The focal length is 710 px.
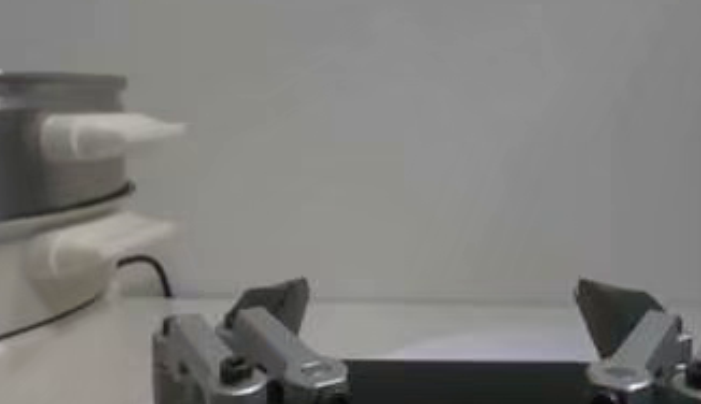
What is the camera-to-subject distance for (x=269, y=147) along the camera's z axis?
2.367 feet

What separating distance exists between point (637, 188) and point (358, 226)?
27.9cm

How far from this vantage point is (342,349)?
1.976ft

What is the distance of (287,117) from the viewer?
2.341 feet

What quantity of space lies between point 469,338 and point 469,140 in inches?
7.54

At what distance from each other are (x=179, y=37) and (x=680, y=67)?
499 mm

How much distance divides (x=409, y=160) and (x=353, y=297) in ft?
0.495

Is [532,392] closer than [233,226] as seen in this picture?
Yes

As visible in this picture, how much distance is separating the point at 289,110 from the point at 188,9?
0.478ft

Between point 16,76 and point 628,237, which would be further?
point 628,237

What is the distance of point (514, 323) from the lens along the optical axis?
0.648 meters

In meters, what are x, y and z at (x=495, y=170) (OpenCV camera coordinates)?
(0.144, -0.031, 0.687)

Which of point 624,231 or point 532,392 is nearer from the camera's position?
point 532,392

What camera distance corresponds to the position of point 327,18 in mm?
689

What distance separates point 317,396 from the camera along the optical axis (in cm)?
14.8

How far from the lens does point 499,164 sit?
68.5cm

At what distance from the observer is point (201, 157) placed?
73.6 cm

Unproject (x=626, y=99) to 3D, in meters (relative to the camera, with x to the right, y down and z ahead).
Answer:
(0.268, -0.098, 0.656)

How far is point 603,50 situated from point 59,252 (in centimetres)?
51.1

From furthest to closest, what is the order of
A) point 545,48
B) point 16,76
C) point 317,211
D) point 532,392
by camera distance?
point 317,211 → point 545,48 → point 16,76 → point 532,392

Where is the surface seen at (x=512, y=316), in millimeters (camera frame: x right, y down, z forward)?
(155, 108, 669)

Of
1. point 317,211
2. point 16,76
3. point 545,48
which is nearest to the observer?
point 16,76

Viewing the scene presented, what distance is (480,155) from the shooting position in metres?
0.687
